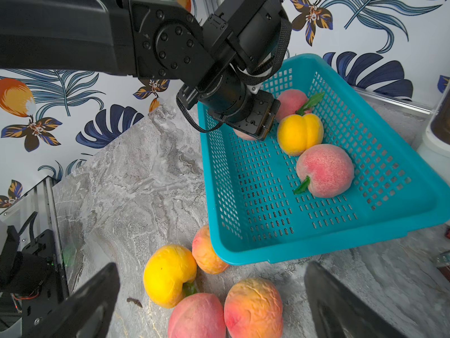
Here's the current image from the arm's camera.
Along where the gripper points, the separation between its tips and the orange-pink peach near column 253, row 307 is 0.064 metres.
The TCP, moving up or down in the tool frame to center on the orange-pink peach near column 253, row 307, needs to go 0.145 metres down.
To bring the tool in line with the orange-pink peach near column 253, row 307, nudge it right.
